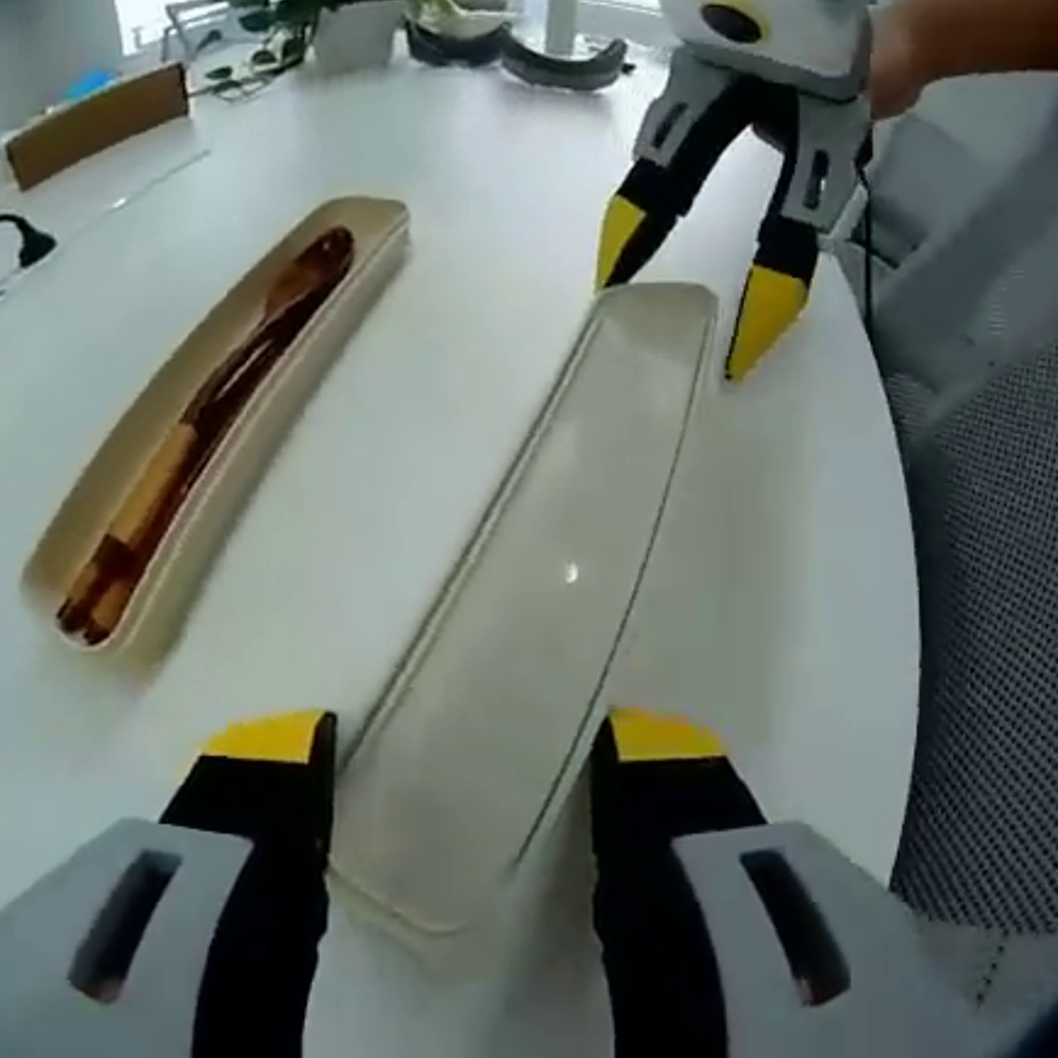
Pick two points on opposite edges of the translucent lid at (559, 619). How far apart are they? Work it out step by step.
Actual size: about 5.0 cm
Edge pixels: (453, 570), (619, 647)
Size in pixels = sqrt((619 - 453)^2 + (647 - 570)^2) = 183 px
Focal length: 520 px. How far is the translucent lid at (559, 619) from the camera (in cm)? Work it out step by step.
Depth = focal length * actual size / size in pixels = 520 * 5.0 / 183 = 14.2 cm
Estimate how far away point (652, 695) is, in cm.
12.4
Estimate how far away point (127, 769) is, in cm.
10.3
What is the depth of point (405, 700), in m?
0.117
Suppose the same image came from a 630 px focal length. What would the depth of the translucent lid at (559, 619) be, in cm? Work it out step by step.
Depth = focal length * actual size / size in pixels = 630 * 5.0 / 183 = 17.2 cm
